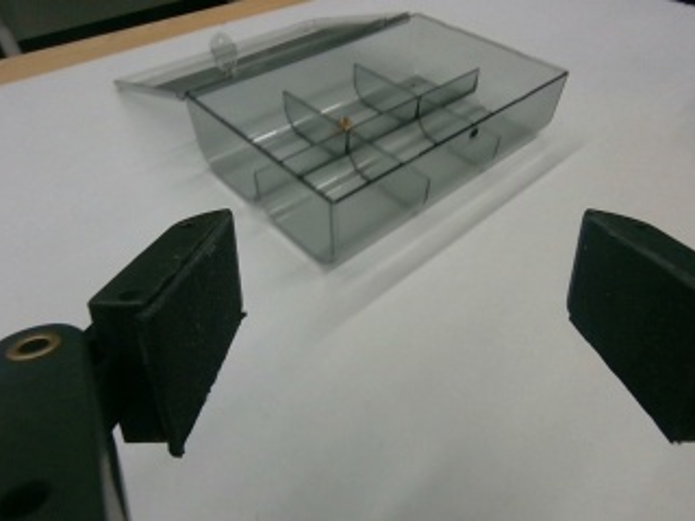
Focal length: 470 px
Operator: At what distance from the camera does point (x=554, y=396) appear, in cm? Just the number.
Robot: 17.8
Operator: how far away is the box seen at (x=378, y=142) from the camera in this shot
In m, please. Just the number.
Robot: 0.294
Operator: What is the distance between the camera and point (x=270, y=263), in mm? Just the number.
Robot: 231
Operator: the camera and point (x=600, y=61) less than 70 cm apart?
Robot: Yep.
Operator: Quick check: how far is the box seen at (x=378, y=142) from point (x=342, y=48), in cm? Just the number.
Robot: 7.2
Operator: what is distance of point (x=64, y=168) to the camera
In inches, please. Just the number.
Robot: 11.4
